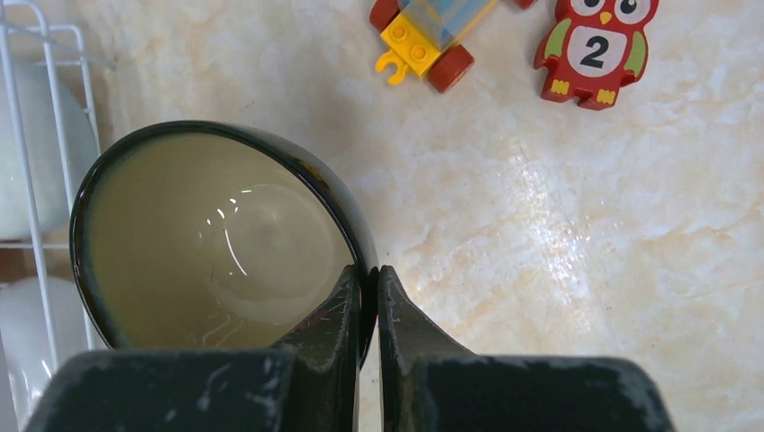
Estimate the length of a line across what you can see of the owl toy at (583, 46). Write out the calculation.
Physical size ≈ 5.5 cm
Edge pixels: (544, 38), (646, 59)
Size in pixels = √((646 - 544)² + (59 - 38)²) = 104 px
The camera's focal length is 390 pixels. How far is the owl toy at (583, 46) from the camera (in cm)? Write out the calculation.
Depth = focal length · physical size / size in pixels = 390 · 5.5 / 104 = 20.6 cm
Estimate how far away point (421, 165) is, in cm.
25.0
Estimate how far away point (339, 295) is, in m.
0.108
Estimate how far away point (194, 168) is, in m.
0.165
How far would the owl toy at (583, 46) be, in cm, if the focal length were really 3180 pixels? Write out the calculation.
Depth = focal length · physical size / size in pixels = 3180 · 5.5 / 104 = 168.2 cm
